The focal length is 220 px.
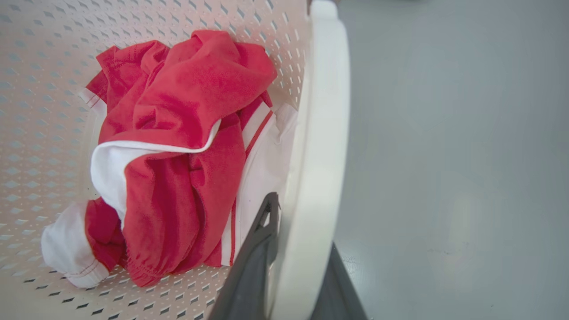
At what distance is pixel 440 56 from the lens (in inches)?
13.43

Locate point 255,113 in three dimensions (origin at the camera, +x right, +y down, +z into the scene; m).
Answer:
(-0.022, -0.036, 0.172)

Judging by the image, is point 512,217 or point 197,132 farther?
point 512,217

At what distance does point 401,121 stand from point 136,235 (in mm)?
371

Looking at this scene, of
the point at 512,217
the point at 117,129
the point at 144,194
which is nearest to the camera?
the point at 144,194

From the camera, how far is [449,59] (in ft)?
1.108

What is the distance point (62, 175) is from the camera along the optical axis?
21.6cm

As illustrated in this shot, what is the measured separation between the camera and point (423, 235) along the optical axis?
334 millimetres

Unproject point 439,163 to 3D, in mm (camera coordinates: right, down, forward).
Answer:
(242, 8, 335)

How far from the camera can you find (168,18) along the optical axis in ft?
0.546

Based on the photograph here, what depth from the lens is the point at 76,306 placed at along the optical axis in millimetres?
137

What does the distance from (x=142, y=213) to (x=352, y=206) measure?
0.304 meters

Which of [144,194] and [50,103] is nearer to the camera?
[144,194]

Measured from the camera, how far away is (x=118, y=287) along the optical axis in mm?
154

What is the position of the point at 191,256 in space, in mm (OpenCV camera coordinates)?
(-68, 72, 160)

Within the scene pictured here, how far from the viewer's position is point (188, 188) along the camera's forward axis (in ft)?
0.477

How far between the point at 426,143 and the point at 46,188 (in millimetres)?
481

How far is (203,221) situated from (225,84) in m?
0.095

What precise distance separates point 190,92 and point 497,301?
1.584 feet

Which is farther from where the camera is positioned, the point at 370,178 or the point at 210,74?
the point at 370,178

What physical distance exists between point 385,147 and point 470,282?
0.778ft

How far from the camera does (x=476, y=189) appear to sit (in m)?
0.322

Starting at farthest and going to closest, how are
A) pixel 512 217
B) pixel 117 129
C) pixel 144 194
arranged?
pixel 512 217, pixel 117 129, pixel 144 194
